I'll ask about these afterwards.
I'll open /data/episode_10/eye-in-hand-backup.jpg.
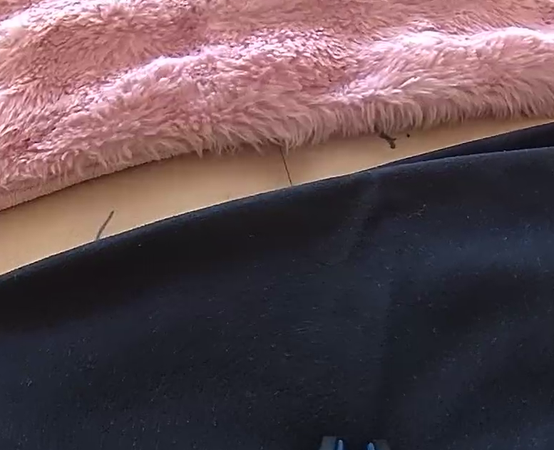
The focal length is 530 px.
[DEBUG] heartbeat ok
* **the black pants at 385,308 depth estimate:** 17 centimeters
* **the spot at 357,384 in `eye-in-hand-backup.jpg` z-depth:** 16 centimeters
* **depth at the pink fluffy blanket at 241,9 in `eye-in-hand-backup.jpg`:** 27 centimeters
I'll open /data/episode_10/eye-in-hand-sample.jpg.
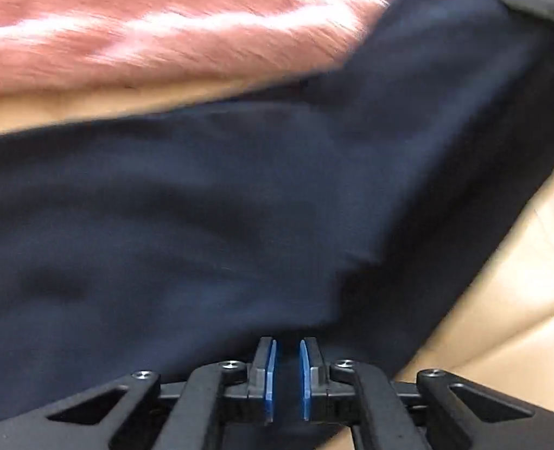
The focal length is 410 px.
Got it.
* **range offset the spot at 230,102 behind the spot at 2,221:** 10 centimeters
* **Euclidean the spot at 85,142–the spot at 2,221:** 6 centimeters
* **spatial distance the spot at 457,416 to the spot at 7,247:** 19 centimeters
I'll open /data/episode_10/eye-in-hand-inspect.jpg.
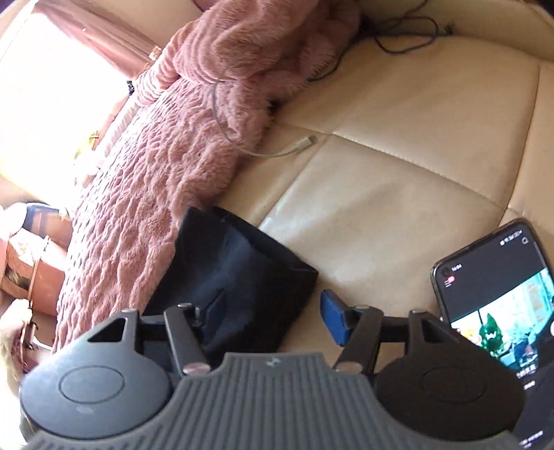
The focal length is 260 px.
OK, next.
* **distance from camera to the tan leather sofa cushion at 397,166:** 18 centimeters
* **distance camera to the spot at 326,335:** 16 centimeters
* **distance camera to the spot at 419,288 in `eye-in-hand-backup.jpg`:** 17 centimeters
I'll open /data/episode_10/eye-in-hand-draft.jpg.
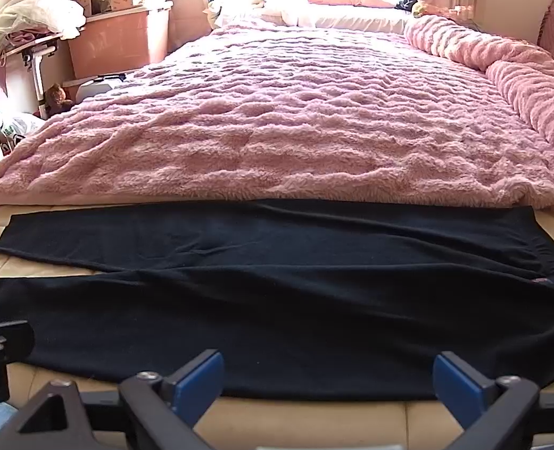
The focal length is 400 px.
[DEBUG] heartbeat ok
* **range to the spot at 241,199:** 63 centimeters
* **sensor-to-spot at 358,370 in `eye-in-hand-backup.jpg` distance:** 16 centimeters
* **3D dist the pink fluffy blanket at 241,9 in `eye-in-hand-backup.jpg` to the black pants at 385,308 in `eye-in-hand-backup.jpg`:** 19 centimeters
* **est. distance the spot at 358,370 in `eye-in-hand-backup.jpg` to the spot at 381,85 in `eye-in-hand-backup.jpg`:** 14 centimeters
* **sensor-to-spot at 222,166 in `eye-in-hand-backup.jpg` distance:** 25 centimeters
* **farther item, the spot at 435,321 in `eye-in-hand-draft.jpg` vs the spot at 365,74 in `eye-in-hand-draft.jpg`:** the spot at 365,74 in `eye-in-hand-draft.jpg`
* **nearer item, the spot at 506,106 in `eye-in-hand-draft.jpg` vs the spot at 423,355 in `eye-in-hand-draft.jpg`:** the spot at 423,355 in `eye-in-hand-draft.jpg`
